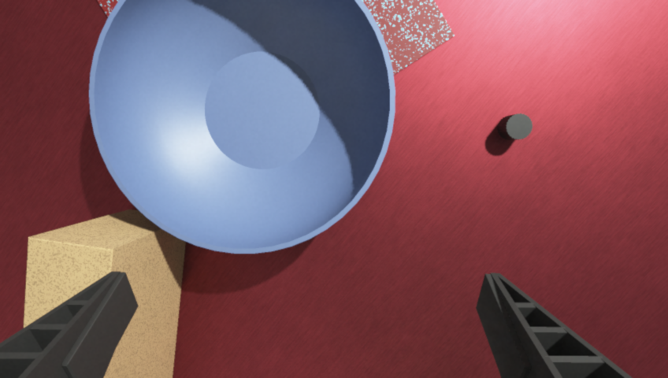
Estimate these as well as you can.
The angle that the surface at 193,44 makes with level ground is 36°.
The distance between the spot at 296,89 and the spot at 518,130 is 19.9 cm.
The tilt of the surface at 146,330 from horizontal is 90°.
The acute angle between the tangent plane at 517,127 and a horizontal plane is 0°.
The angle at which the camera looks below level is 84°.
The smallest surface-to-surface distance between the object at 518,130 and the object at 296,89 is 11.0 cm.
